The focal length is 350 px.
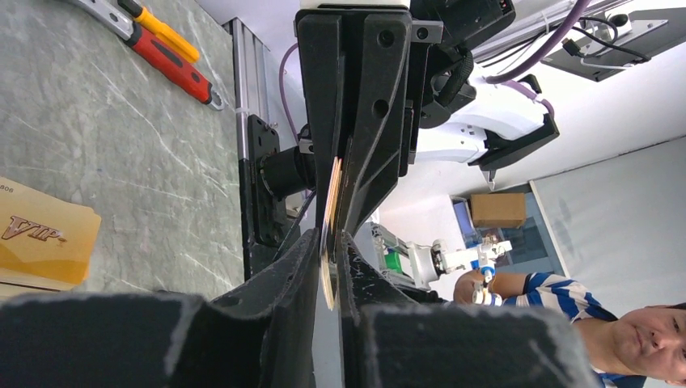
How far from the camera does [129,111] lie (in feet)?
1.08

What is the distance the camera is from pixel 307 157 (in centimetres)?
46.8

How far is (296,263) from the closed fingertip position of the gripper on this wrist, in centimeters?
4.8

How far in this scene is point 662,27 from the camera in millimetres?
609

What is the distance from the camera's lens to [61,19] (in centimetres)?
29.4

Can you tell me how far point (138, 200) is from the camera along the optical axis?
12.22 inches

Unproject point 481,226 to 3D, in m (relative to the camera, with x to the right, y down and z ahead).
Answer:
(0.981, 0.215, 2.448)

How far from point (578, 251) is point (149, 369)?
111.94 inches

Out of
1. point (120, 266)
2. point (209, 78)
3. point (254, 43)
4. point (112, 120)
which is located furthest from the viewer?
point (254, 43)

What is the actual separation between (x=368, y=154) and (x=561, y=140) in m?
2.16

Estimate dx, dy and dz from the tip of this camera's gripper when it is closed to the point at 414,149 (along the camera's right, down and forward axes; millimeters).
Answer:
(53, -47, 78)

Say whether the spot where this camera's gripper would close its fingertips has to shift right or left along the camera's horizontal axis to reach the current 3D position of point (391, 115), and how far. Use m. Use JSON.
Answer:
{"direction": "right", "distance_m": 0.034}

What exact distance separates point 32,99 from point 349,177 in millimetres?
251

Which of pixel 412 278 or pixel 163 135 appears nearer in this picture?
pixel 163 135

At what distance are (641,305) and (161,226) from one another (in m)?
2.82

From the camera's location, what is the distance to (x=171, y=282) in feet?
1.04

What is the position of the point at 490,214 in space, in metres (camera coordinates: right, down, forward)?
(1.019, 0.127, 2.389)

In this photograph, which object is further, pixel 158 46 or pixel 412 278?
pixel 412 278

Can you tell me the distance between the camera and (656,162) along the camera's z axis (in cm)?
230.4

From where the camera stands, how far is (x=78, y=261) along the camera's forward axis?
23.8cm

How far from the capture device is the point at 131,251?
288 millimetres

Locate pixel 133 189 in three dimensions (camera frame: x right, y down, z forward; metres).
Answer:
(-0.186, -0.006, 0.309)

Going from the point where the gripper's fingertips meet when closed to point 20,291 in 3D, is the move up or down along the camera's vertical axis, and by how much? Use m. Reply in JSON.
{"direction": "down", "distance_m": 0.041}

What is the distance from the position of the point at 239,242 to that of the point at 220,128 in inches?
6.00

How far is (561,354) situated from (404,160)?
198mm

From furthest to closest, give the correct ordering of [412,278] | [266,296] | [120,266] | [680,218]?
1. [680,218]
2. [412,278]
3. [120,266]
4. [266,296]

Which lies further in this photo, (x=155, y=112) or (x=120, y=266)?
(x=155, y=112)
